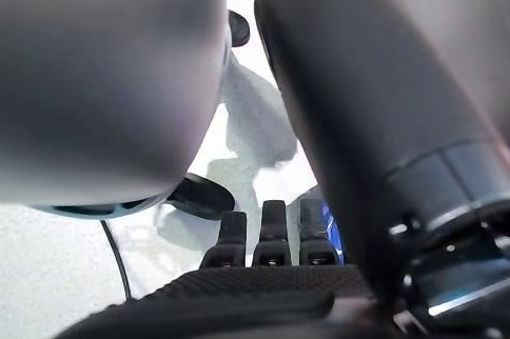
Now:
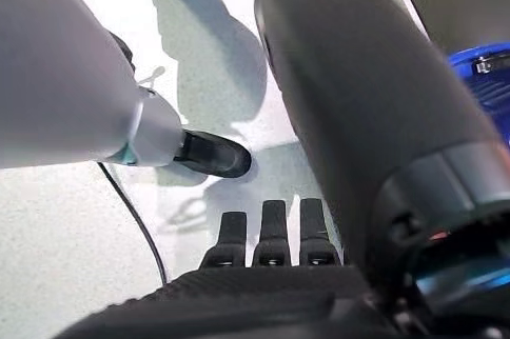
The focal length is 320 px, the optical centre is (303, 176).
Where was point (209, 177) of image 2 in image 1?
[191, 216]
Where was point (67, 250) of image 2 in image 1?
[39, 273]
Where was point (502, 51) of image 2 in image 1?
hidden
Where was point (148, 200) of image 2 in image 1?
[128, 232]
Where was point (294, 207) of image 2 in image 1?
hidden
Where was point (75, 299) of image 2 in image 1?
[37, 324]
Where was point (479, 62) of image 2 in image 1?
hidden
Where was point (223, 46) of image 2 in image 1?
[223, 98]
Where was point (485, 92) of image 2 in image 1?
hidden
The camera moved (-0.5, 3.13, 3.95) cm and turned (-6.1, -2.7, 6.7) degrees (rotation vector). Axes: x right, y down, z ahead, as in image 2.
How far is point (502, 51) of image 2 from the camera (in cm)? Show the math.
In image 1: hidden, so can't triangulate
Depth ≈ 29.8 cm
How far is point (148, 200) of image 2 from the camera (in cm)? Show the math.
In image 1: (128, 232)
Lens distortion: small
With the camera's turn undone = (128, 232) rotated by (6.1, 2.7, -6.7) degrees = (155, 215)
Parallax in y = 215 − 200 = 15 px
Pixels from centre = 215 − 176 = 39 px
Depth = (focal length × move down − pixels from centre × move ahead) / parallax = (320 × 3.13 − 39 × 3.95) / 15 = (1001.6 − 154.05) / 15 = 847.55 / 15 = 56.5 cm
